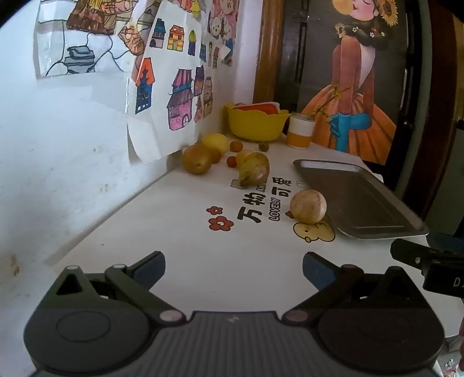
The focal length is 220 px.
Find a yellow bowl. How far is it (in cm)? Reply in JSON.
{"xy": [252, 125], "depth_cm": 59.1}
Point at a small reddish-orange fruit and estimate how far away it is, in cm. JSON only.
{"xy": [231, 160], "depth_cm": 43.7}
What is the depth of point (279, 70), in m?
0.846
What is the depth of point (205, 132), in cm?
51.8
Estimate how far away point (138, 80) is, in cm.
23.6
